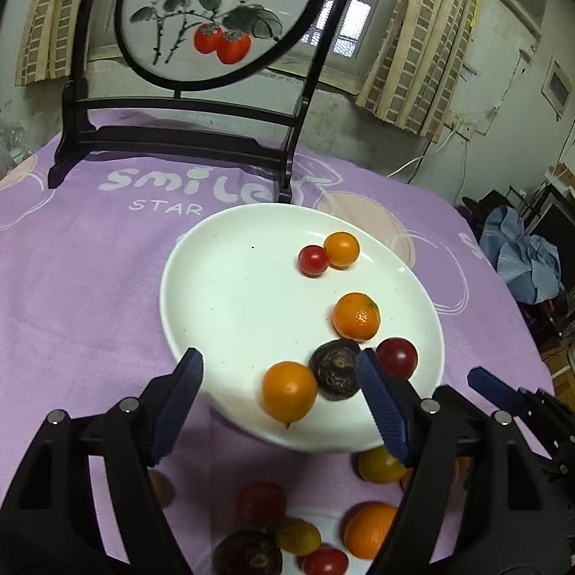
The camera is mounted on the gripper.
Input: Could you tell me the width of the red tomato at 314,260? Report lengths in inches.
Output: I'd estimate 1.2 in.
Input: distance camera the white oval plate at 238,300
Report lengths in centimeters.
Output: 23.0 cm or so.
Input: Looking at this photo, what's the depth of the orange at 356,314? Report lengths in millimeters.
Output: About 214 mm.
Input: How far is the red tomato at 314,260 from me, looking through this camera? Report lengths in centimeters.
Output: The red tomato at 314,260 sits about 25.8 cm away.
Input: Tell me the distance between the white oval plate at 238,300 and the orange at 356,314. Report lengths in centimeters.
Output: 9.9 cm
